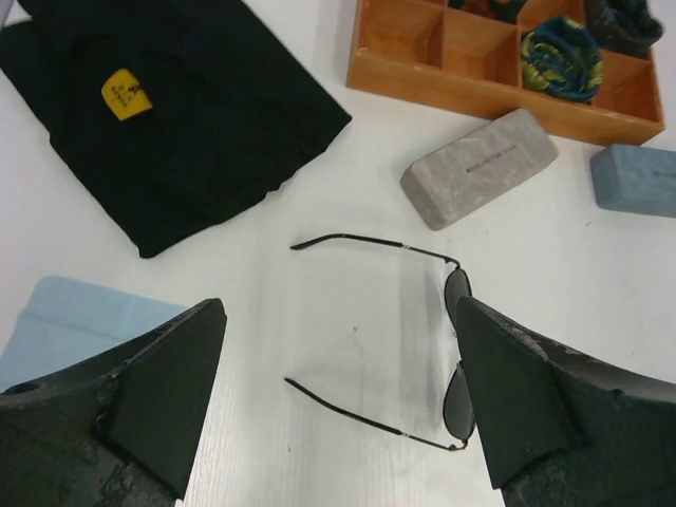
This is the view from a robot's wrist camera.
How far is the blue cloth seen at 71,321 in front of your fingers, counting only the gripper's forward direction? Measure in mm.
Around 81 mm forward.
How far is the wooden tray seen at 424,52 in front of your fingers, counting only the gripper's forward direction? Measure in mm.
Around 384 mm forward.
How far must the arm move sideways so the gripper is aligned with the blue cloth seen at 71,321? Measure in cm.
It's 20.7 cm to the left.
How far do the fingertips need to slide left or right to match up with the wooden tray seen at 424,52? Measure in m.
Looks like 0.095 m to the right.
